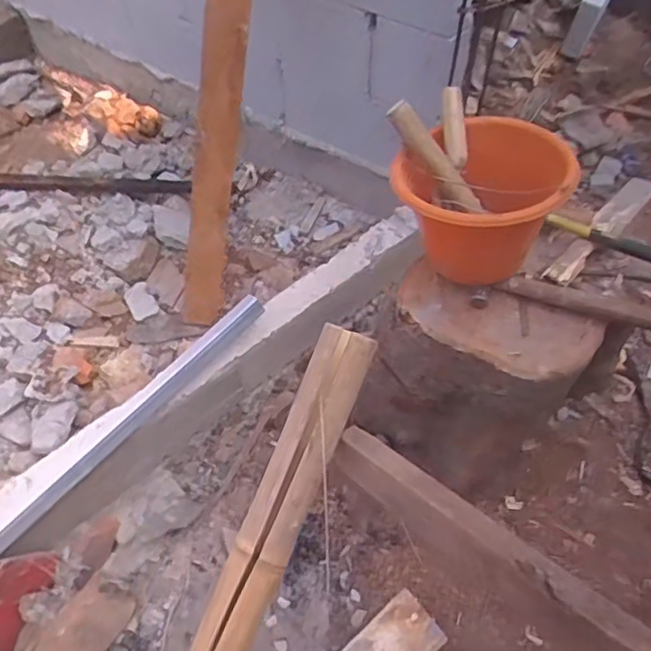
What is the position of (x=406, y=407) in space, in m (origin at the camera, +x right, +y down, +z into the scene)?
(0.153, 0.154, 1.145)

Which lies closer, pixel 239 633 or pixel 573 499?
pixel 239 633

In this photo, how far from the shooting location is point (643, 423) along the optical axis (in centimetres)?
136.7

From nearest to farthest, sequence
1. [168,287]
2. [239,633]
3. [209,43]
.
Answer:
[239,633] → [209,43] → [168,287]

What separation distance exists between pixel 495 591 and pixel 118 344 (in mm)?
997

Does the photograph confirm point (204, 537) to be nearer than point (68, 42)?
Yes

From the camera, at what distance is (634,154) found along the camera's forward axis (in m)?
2.00

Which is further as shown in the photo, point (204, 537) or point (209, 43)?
point (204, 537)

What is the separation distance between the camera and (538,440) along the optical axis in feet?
4.44

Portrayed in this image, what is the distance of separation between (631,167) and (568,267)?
4.207 feet

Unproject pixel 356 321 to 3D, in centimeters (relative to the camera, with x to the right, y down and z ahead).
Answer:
(7.8, -1.0, 151.3)

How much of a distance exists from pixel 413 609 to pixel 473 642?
0.13 meters

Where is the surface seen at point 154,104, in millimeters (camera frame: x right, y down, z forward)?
(-552, -715, 1958)

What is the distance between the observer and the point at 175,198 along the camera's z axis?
1653 mm

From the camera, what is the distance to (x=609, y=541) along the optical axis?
1.27 metres

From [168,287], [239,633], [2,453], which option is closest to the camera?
[239,633]

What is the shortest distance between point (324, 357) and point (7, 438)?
3.056 ft

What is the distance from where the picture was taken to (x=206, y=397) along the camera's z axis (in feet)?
4.48

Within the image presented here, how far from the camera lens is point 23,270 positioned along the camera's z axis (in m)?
1.54

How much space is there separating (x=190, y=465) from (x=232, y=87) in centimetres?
79.4

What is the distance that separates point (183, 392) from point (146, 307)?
396 millimetres

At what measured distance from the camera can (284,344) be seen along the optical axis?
138.8cm

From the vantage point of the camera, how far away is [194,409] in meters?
1.36
